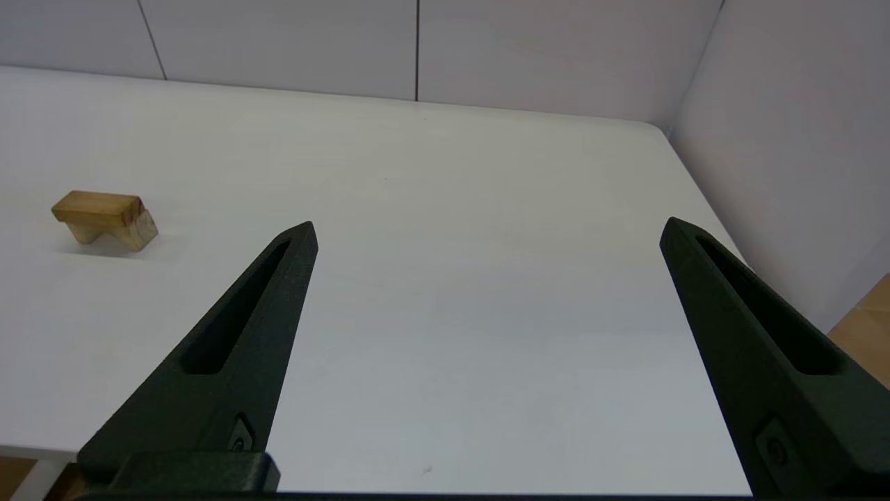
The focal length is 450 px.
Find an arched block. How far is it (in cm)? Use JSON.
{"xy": [103, 218], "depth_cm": 37.3}
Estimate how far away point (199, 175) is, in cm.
50.6
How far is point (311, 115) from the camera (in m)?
0.633
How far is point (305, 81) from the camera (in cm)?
65.2
